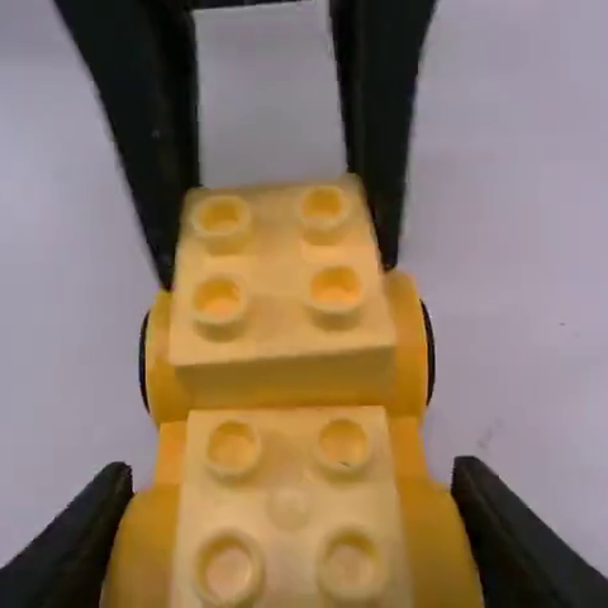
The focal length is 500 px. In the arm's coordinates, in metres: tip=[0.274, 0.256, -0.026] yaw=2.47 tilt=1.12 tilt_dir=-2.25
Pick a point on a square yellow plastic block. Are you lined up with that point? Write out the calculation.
Square yellow plastic block: at (278, 242)
Where the gripper would land if it went straight down: (301, 491)
Offset right in the picture: about -0.004 m
Offset up in the picture: about 0.029 m
Picture right, in the arm's axes = (cos(yaw), sin(yaw)) = (cos(2.47), sin(2.47)) = (-0.783, 0.622)
Picture up, in the arm's axes = (-sin(yaw), cos(yaw)) = (-0.622, -0.783)
Move = offset right * picture right + offset up * picture up = -0.004 * (-0.783, 0.622) + 0.029 * (-0.622, -0.783) = (-0.015, -0.025) m
Target = tip + move = (0.274, 0.256) + (-0.015, -0.025) = (0.259, 0.231) m
Length of the move = sqrt((-0.015)^2 + (-0.025)^2) = 0.029 m
Lined up (within 0.02 m)? 0.029 >= 0.02, so no
